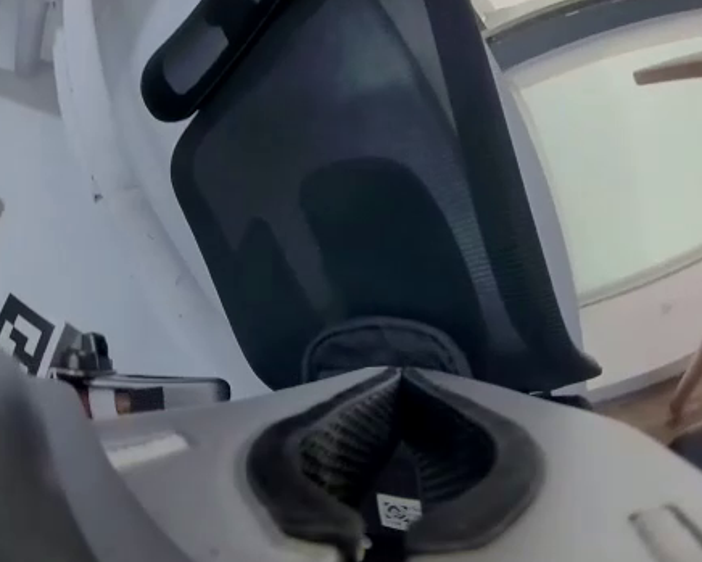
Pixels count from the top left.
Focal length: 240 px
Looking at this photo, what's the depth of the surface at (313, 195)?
9.4 inches
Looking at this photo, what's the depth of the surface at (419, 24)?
5.0 inches
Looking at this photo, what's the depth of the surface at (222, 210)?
13.4 inches
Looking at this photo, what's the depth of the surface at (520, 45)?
12.2 inches
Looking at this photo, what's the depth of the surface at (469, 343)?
7.7 inches
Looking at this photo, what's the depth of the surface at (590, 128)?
13.9 inches
